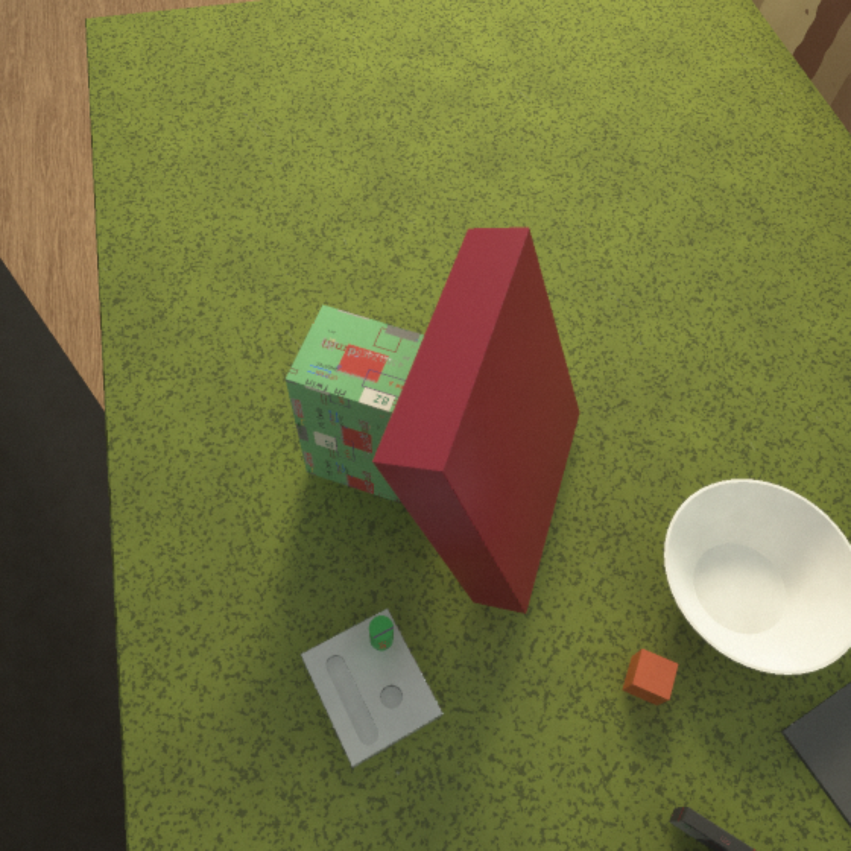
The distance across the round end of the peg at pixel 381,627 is 0.6 in.
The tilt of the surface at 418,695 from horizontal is 0°.
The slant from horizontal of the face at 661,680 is 0°.
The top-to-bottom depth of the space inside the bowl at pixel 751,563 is 1.6 in.
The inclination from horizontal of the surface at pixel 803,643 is 51°.
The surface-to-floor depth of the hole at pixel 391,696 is 0.3 in.
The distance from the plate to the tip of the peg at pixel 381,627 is 1.3 in.
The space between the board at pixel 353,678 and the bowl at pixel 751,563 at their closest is 6.9 in.
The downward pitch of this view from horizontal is 61°.
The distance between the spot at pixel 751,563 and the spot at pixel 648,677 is 5.3 in.
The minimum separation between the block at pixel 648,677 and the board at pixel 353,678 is 5.0 in.
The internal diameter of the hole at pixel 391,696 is 0.6 in.
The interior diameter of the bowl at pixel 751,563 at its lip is 5.3 in.
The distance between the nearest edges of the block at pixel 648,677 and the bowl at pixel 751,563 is 1.0 in.
